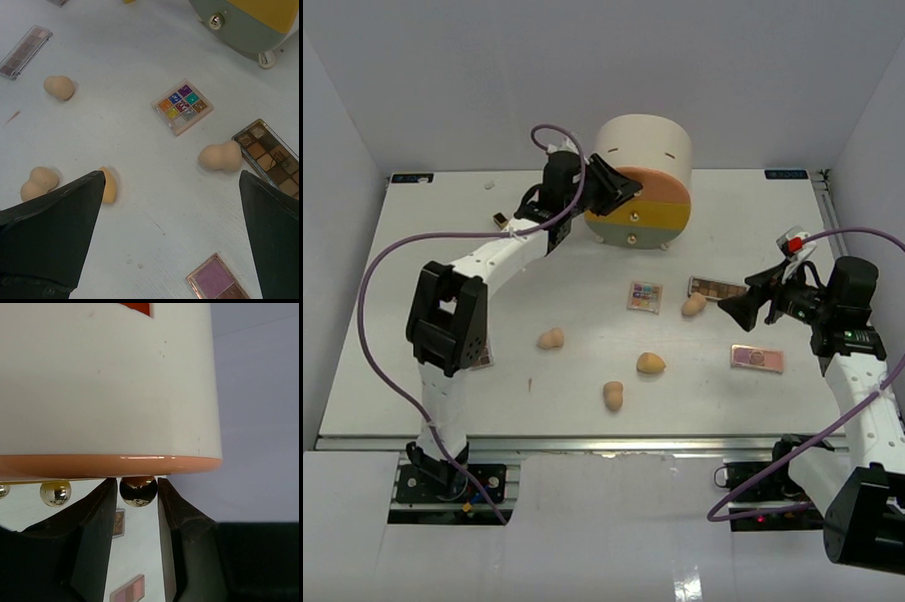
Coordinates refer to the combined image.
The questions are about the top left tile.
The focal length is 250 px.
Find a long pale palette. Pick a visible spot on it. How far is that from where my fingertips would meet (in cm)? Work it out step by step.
Where the fingertips would meet: pixel (171, 177), depth ≈ 14.9 cm
Long pale palette: pixel (23, 51), depth ≈ 51.7 cm
Ahead = object depth − fingertip depth = 51.7 − 14.9 = 36.8 cm
Right of the fingertips ≈ -32.7 cm
Down from the fingertips ≈ -22.4 cm
Distance = √(ahead² + right² + down²) = √(36.8² + (-32.7)² + (-22.4)²) = 54.1 cm
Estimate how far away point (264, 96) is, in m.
0.365
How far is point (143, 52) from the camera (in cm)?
44.7
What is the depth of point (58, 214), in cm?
9.6
